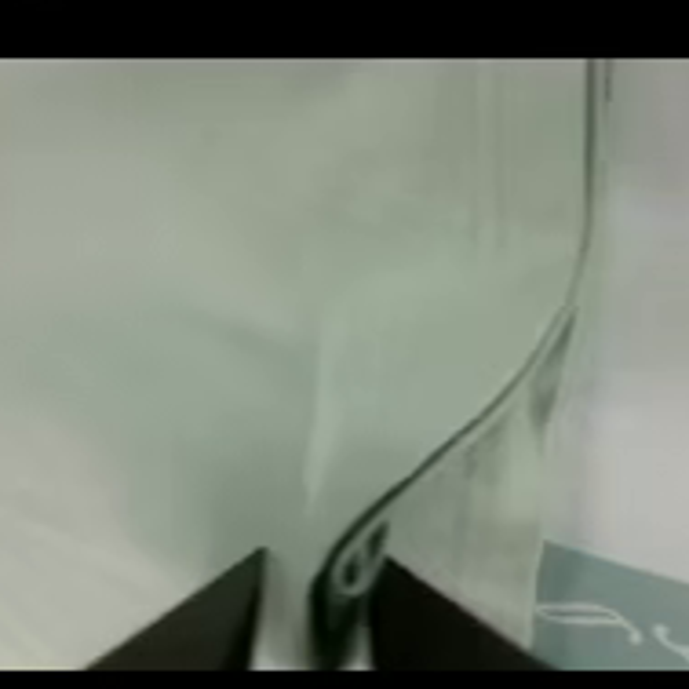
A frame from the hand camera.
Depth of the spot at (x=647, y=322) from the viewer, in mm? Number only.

186

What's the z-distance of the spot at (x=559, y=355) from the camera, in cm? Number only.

18.9

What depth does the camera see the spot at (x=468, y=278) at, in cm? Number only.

19.2

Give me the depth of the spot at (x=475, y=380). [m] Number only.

0.199

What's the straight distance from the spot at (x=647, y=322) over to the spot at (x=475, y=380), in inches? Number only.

1.5

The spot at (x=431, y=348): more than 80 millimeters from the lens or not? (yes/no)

yes

